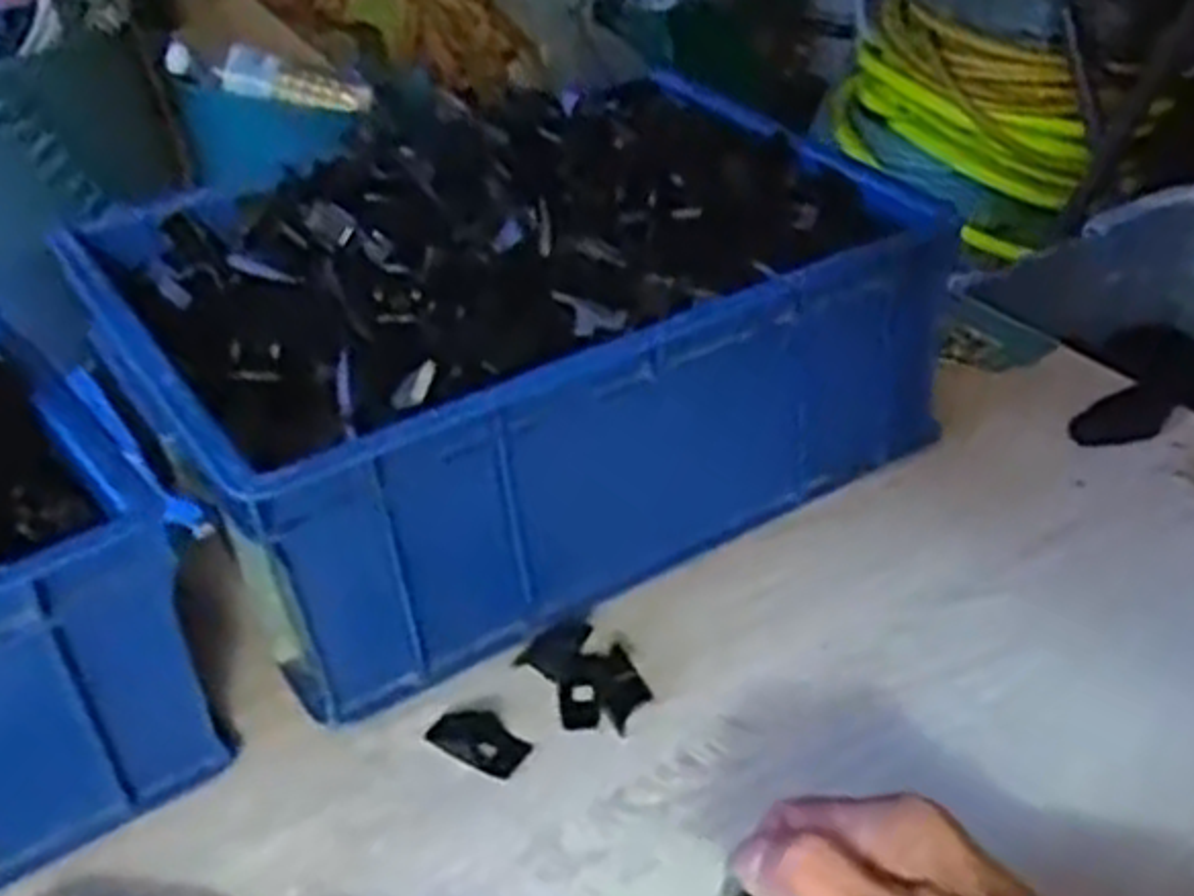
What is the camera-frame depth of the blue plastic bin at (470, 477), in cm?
64.2
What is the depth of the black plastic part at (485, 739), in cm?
52.8
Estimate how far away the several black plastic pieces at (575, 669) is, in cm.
55.0
